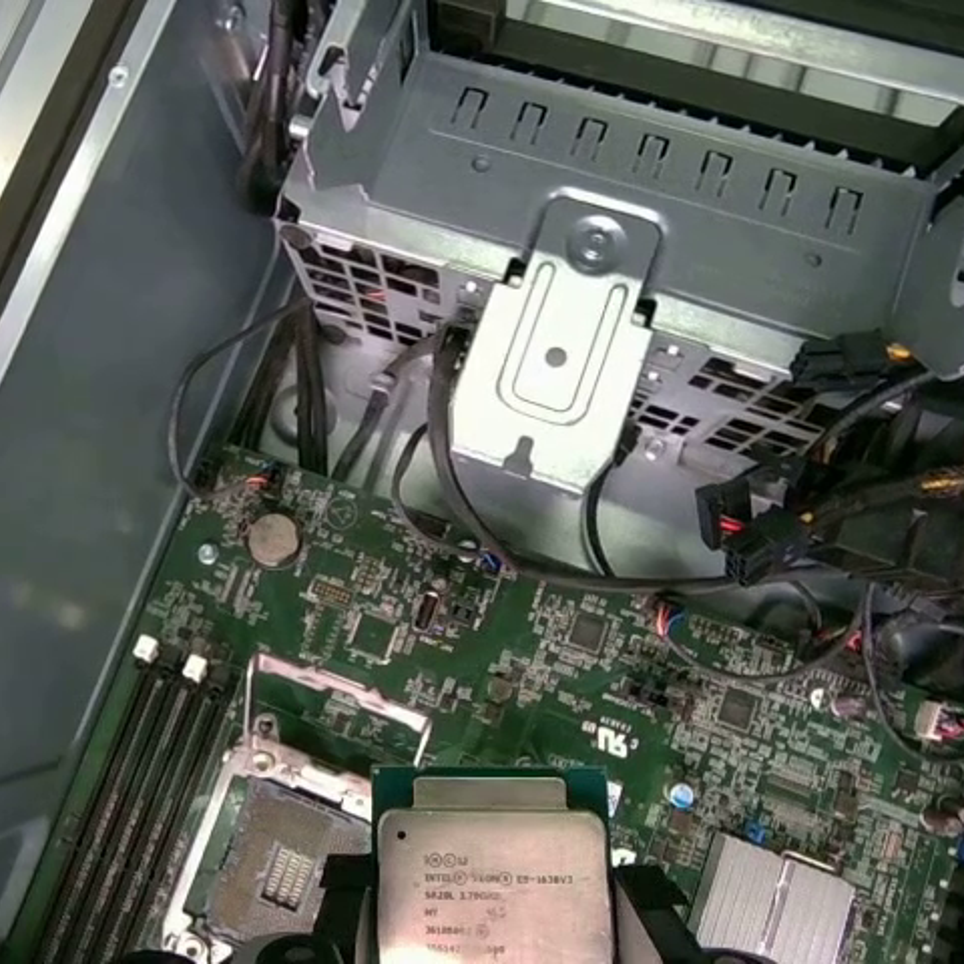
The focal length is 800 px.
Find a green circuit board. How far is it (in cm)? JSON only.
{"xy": [525, 671], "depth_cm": 25.8}
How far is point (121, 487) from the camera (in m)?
0.224
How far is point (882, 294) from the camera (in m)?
0.193
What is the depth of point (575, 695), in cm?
25.6
